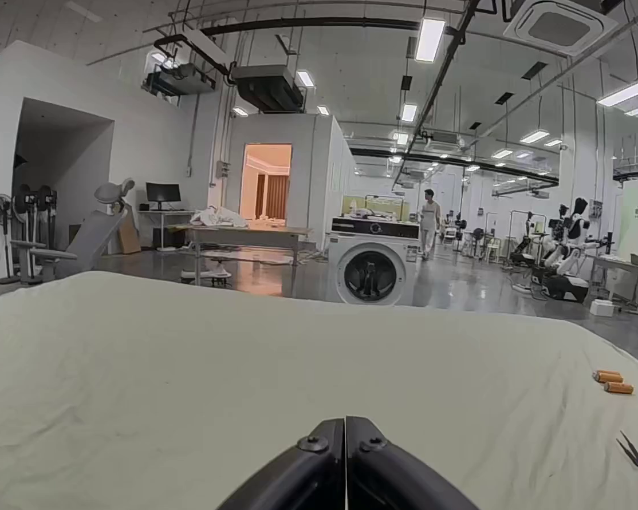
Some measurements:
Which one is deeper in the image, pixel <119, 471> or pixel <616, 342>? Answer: pixel <616, 342>
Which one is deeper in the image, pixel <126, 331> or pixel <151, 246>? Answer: pixel <151, 246>
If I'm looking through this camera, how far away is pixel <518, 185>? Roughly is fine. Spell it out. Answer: twenty-three feet
